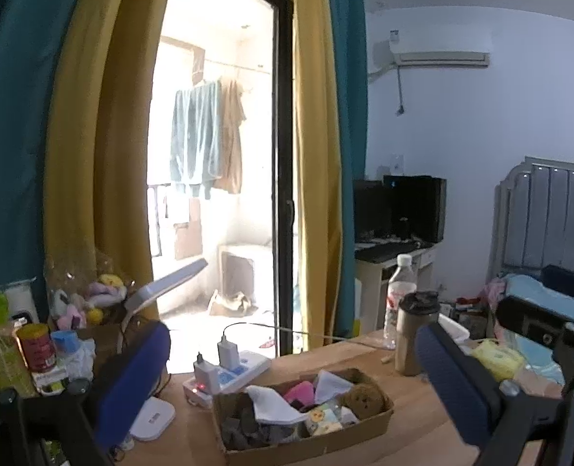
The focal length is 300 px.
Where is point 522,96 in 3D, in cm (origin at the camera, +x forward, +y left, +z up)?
(152.2, -175.6, 104.2)

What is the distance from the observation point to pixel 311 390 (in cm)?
43.9

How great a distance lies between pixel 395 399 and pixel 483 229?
6.323 feet

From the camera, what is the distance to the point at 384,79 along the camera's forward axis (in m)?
2.128

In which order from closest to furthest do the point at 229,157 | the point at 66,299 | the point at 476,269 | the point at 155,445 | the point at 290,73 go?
the point at 155,445, the point at 66,299, the point at 290,73, the point at 229,157, the point at 476,269

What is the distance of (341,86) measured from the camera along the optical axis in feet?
3.953

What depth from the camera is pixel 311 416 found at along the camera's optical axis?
1.277ft

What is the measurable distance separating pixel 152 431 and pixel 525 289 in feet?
6.178

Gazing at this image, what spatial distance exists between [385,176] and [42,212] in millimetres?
2001

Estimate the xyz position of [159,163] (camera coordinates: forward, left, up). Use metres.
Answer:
(1.806, 0.844, 0.465)

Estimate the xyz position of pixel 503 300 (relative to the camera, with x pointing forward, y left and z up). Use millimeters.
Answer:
(126, -117, -36)

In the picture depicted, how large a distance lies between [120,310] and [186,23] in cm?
199.4

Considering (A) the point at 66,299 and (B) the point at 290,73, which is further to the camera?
(B) the point at 290,73

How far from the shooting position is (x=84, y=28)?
397 millimetres

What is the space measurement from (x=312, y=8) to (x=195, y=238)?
75.55 inches

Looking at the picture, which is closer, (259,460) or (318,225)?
(259,460)

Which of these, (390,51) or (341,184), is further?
(390,51)

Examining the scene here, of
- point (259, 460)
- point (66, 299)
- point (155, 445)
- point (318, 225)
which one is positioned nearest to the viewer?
point (259, 460)

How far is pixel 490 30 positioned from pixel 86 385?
2772 mm

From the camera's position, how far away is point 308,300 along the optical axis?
1203 millimetres

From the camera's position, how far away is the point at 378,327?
147.0cm

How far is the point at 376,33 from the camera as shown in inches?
79.50

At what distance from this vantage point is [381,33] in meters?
1.997
